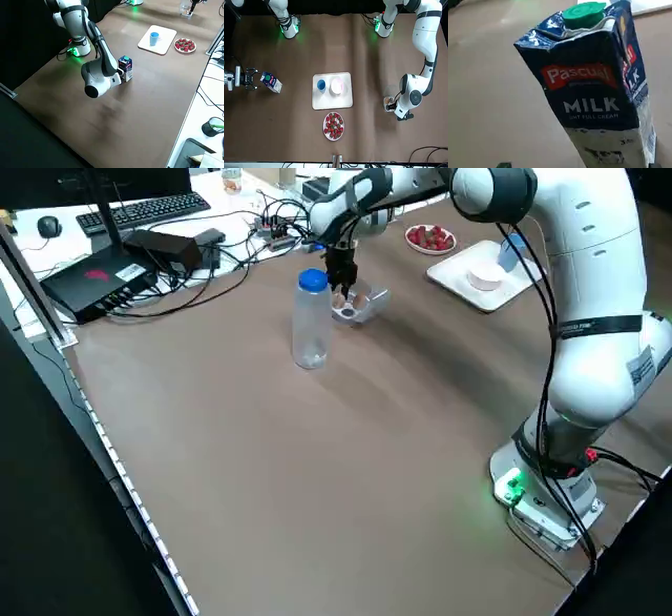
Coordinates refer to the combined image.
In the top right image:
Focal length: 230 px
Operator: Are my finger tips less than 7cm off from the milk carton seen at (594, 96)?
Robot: yes
